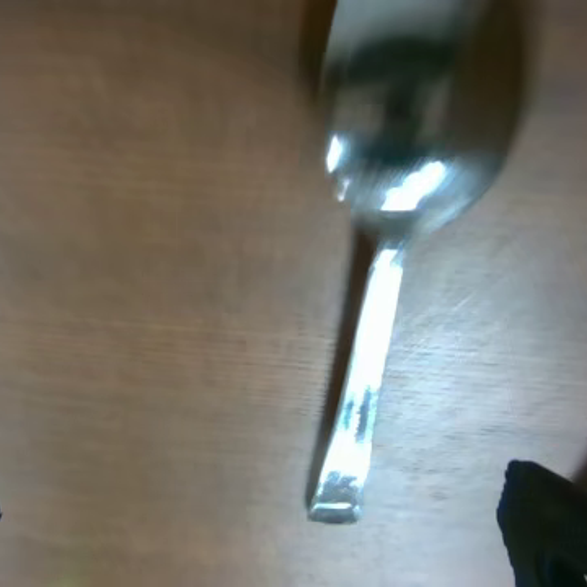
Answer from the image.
Which statement about distance from the camera is false: the metal handle located at (335,507) is nearer or the metal spoon located at (426,56) is nearer? -> the metal handle is nearer
Which image direction, right or left, takes a centred tool away from the metal spoon located at (426,56)? -> left
To get the metal spoon located at (426,56) sharp after focusing on the metal handle located at (335,507), would the focus have to move closer in? -> yes
